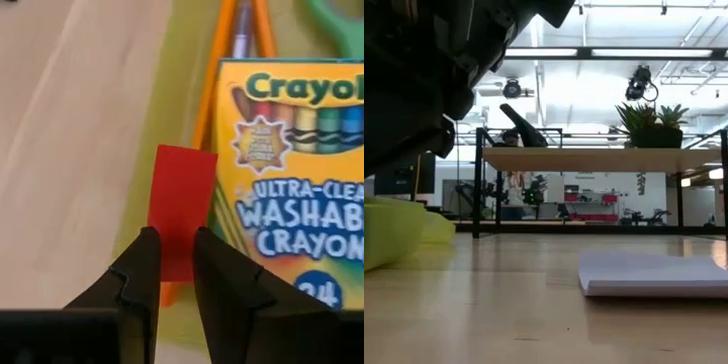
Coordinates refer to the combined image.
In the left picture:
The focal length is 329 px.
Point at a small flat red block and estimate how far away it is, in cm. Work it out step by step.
Pixel: (183, 192)
Opposite edges: (168, 282), (188, 149)
Size in the image = √((188 − 168)² + (282 − 149)²) = 134 px
Physical size ≈ 4.4 cm
Distance = focal length × physical size ÷ size in the image = 329 × 4.4 ÷ 134 = 10.8 cm
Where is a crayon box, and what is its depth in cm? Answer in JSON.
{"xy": [321, 182], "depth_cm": 10.8}
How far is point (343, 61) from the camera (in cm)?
11.6
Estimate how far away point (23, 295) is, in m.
0.156
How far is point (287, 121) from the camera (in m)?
0.114
